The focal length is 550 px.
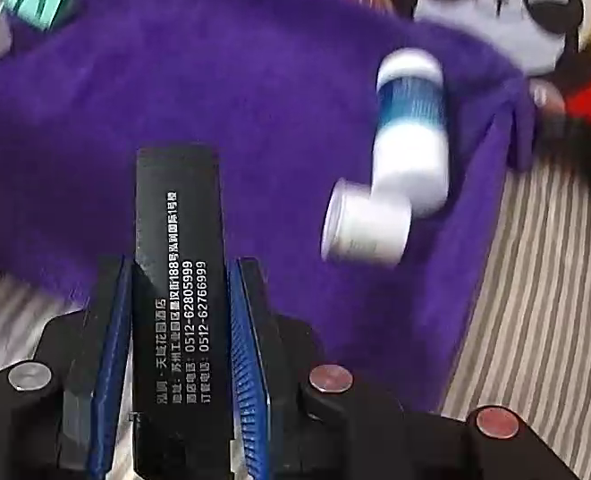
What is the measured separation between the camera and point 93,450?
0.069 m

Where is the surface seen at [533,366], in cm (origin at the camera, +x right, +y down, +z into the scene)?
(11.5, 6.3, 24.2)

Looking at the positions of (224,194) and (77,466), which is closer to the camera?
(77,466)

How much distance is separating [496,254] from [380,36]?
0.130 metres

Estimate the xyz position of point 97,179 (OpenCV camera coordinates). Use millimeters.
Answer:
(-89, -26, 235)

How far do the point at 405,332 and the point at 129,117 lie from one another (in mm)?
163

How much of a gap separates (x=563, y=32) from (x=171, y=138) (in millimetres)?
216

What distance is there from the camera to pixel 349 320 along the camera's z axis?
230 mm

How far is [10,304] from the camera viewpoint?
204mm

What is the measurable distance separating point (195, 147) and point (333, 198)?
0.397ft

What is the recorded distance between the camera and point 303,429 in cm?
7.9

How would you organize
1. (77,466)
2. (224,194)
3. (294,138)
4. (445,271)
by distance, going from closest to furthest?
(77,466) < (445,271) < (224,194) < (294,138)

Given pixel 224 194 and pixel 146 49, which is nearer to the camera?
pixel 224 194

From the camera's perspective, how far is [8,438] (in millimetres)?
62

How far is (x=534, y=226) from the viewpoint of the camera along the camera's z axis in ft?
0.917

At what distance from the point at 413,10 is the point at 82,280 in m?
0.223

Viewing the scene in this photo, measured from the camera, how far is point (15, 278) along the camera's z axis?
209mm

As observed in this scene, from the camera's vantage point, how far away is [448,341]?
201 millimetres

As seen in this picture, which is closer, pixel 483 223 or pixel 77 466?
pixel 77 466

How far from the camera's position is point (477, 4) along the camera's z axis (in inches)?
10.37

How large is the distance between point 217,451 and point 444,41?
0.795 ft

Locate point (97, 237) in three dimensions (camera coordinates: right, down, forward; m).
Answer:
(-0.083, 0.000, 0.224)

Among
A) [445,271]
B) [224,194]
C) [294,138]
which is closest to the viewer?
[445,271]
